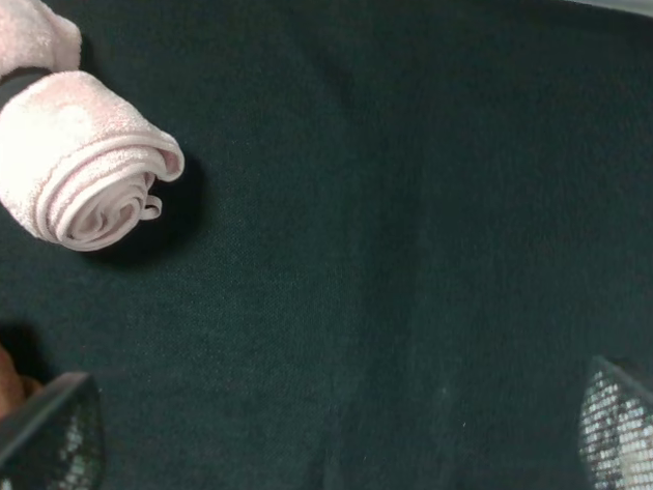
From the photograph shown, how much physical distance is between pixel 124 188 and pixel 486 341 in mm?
258

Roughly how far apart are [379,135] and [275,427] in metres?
0.217

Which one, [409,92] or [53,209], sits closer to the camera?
[53,209]

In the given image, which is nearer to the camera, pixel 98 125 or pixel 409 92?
pixel 98 125

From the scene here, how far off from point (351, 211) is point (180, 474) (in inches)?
8.04

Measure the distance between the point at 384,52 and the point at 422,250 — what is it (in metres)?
0.154

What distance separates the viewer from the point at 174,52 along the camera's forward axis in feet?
1.494

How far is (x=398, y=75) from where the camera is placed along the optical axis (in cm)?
47.5

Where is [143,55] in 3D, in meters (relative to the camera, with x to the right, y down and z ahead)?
(-0.129, -0.134, 0.452)

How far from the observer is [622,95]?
0.497m

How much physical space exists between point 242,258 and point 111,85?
15.2 cm

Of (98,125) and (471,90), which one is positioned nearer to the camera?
(98,125)

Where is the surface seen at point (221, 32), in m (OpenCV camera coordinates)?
(-0.077, -0.155, 0.464)

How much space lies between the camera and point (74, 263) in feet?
1.350

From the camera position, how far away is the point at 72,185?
34.6 cm

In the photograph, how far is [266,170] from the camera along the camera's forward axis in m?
0.444

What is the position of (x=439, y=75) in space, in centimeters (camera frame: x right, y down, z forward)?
(8.6, -12.9, 48.0)

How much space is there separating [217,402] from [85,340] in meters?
0.092

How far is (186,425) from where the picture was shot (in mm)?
399

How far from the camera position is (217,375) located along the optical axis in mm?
408

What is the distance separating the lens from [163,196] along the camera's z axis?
42.9cm
